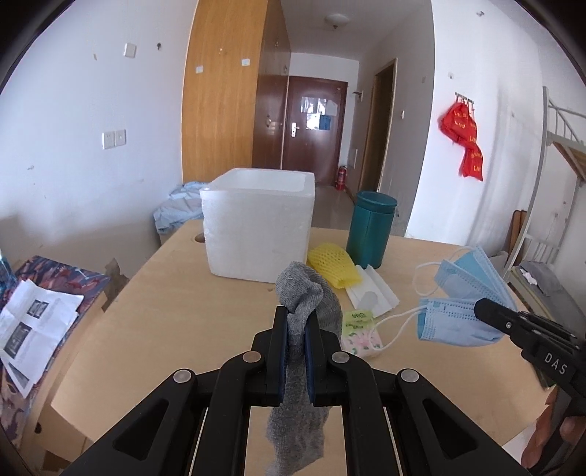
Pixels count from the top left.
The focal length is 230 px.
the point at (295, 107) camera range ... 3.249 meters
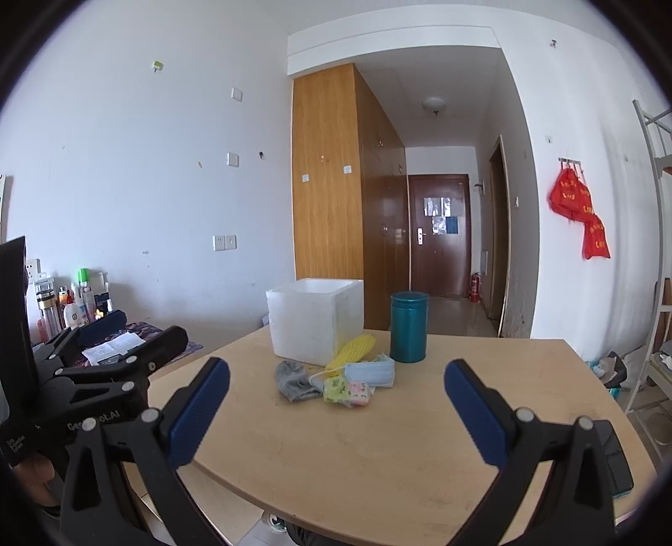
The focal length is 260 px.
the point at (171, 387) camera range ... 0.415 meters
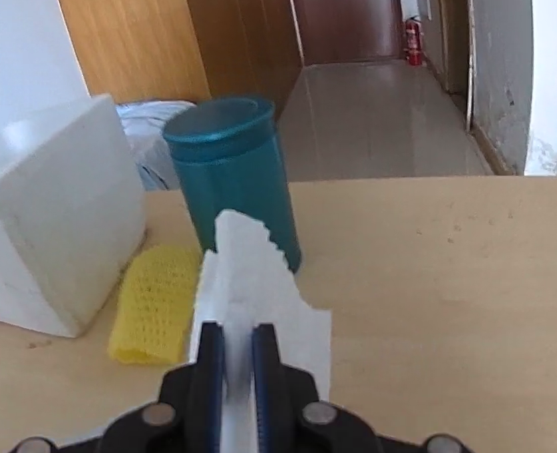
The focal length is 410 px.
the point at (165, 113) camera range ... 1.504 meters
